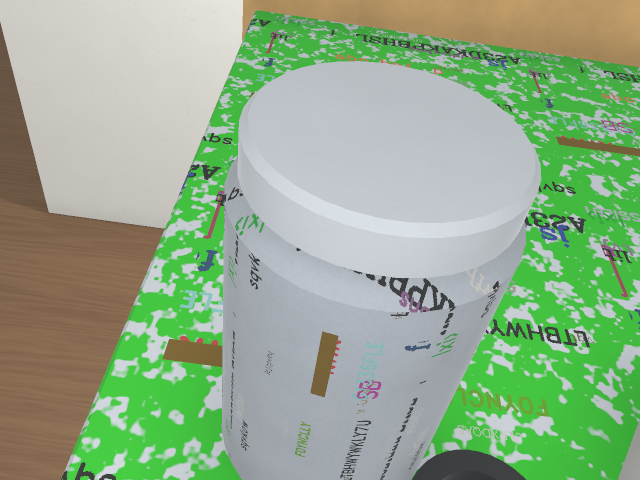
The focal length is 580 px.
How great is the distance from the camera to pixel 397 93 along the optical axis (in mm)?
146

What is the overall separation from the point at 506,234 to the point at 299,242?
0.140 feet

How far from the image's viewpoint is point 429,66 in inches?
18.20

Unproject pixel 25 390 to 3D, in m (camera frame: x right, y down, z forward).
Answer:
(-0.593, 0.303, 1.177)

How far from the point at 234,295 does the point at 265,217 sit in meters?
0.03

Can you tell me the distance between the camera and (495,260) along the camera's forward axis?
129mm

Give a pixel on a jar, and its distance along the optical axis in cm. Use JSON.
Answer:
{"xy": [362, 264], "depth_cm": 11.5}

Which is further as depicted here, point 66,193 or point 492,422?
point 66,193

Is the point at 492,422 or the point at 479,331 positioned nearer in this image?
the point at 479,331

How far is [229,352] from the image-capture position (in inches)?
6.49

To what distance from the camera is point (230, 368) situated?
168 mm

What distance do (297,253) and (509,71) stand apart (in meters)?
0.41

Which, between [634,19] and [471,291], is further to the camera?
[634,19]

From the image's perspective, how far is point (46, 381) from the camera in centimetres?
119.7

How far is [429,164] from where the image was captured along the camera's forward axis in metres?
0.12

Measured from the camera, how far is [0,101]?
191.7cm

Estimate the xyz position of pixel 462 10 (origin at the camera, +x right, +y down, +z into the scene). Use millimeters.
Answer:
(120, -193, 490)

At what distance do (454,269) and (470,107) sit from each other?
4.8 cm
